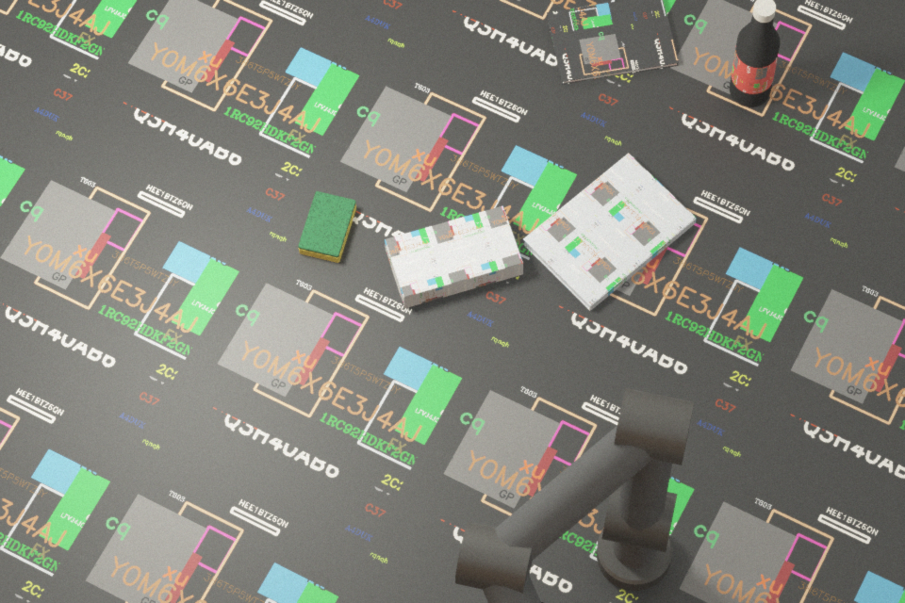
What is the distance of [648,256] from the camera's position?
11.793 ft

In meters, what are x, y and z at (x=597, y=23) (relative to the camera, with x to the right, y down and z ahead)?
(0.211, -0.407, 3.759)

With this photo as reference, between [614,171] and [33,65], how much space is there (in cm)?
86.2

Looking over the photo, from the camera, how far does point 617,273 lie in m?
3.585

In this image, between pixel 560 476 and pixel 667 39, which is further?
pixel 667 39

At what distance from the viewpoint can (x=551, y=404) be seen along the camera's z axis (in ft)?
11.560

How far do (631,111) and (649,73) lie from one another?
0.068m

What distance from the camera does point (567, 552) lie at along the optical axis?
3.436 m

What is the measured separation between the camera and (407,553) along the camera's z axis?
3.439m

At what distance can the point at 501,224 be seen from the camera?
11.793 feet

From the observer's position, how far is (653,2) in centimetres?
377.2

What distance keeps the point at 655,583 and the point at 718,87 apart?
76.2 centimetres

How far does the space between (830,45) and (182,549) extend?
3.904 feet

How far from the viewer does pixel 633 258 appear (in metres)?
3.594

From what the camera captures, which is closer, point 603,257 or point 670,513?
point 670,513

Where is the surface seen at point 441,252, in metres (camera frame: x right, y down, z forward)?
(-0.015, -0.069, 3.579)

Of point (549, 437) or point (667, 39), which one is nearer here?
point (549, 437)
